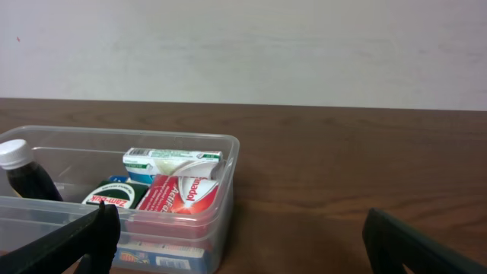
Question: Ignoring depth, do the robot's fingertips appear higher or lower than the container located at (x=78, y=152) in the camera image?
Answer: Lower.

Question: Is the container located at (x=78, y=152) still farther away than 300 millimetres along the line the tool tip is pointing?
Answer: No.

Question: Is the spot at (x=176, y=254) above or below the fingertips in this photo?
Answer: Below.

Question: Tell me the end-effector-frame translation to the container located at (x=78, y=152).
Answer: 227 millimetres left, 91 millimetres down, 226 millimetres forward.

